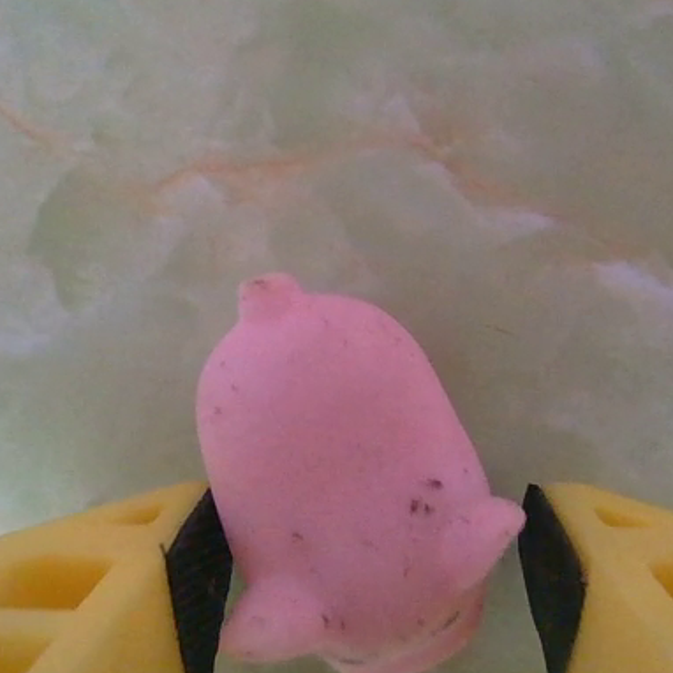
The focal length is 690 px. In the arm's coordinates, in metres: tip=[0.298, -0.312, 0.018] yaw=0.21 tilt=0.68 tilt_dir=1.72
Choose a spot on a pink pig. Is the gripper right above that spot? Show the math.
Pink pig: at (367, 531)
Where the gripper would land: (377, 474)
Gap right in the image ≈ -0.002 m
Gap up in the image ≈ -0.005 m
Image right, in the arm's axes = (cos(yaw), sin(yaw)) = (cos(0.21), sin(0.21)) = (0.978, 0.208)
Image up, in the arm's axes = (-sin(yaw), cos(yaw)) = (-0.208, 0.978)
Move = gap right × image right + gap up × image up = -0.002 × (0.978, 0.208) + (-0.005) × (-0.208, 0.978) = (-0.001, -0.005) m
New position = tip + move = (0.298, -0.312) + (-0.001, -0.005) = (0.297, -0.317) m
Distance to move = √((-0.001)² + (-0.005)²) = 0.005 m
Lined up (within 0.02 m)? 0.005 < 0.02, so yes
